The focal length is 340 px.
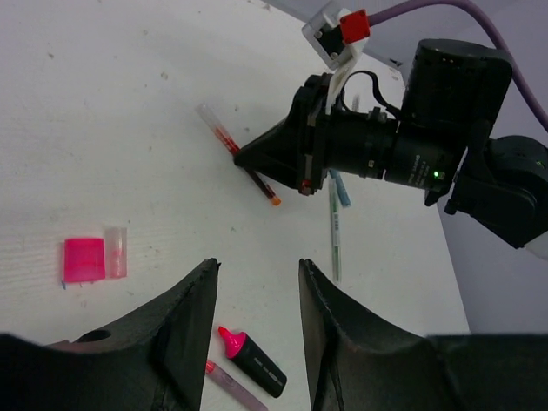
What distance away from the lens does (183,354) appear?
8.2cm

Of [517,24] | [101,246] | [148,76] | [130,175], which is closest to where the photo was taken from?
[101,246]

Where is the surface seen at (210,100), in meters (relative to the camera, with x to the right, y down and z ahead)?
(-0.069, -0.116, 0.376)

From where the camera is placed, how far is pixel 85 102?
28.2 centimetres

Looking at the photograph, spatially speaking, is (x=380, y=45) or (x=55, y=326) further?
(x=380, y=45)

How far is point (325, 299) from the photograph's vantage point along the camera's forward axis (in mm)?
97

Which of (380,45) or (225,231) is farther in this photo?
(380,45)

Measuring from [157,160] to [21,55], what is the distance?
12.4 centimetres

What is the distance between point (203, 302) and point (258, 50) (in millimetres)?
422

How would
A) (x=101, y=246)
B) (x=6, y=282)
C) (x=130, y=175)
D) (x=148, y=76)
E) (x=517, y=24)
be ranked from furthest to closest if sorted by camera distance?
(x=517, y=24) → (x=148, y=76) → (x=130, y=175) → (x=101, y=246) → (x=6, y=282)

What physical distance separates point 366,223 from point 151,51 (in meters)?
0.380

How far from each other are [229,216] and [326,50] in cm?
18.4

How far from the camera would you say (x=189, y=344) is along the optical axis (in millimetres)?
88

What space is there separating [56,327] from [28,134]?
5.50 inches

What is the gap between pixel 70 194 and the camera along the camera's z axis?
10.15 inches

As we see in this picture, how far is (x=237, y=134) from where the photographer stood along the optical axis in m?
0.391

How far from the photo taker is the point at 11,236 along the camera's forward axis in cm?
22.7

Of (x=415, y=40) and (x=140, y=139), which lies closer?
(x=140, y=139)

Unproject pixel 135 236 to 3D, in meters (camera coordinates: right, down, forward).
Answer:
(-0.116, 0.026, 0.284)

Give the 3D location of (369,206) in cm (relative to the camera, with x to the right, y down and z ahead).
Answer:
(15.7, 0.2, 55.4)

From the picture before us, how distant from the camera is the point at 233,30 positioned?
430 millimetres

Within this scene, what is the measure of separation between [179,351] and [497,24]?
0.899 meters

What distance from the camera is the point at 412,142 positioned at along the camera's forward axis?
11.01 inches
